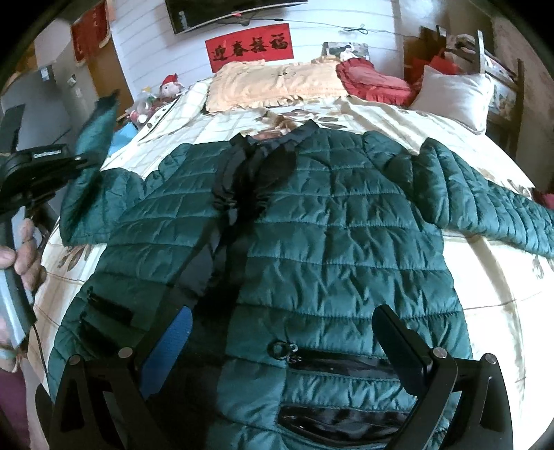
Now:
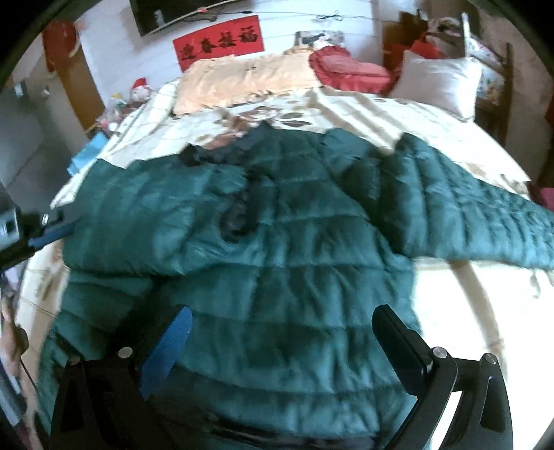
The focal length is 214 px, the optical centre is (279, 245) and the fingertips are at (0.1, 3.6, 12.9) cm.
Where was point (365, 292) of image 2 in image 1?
[412, 245]
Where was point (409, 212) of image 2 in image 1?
[438, 192]
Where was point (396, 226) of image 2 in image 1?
[429, 201]
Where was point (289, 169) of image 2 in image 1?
[340, 158]
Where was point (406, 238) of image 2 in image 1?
[436, 210]
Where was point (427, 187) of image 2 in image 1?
[449, 176]
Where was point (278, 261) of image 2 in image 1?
[342, 223]
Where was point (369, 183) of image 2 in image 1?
[407, 171]
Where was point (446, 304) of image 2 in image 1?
[467, 266]
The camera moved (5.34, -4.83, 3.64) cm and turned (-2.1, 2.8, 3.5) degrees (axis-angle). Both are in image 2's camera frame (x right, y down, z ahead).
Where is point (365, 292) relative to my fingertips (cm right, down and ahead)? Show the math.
In image 1: (412, 245)
Lens distortion: too large to triangulate
Depth ≈ 14.5 cm
Right of the camera ≈ 6.3 cm
Down from the camera ≈ 3.4 cm
Offset = (right, down, depth) − fingertips = (6.3, 3.4, 14.5) − (0.1, 3.6, 12.9) = (6.2, -0.2, 1.6) cm
Is that point where the fingertips would close? no
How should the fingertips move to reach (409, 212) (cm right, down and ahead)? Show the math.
In image 1: (438, 192)
Lens distortion: too large to triangulate
Depth ≈ 15.3 cm
Right of the camera ≈ 10.9 cm
Down from the camera ≈ -2.8 cm
Offset = (right, down, depth) − fingertips = (10.9, -2.8, 15.3) − (0.1, 3.6, 12.9) = (10.8, -6.4, 2.4) cm
Is that point where the fingertips would close? no
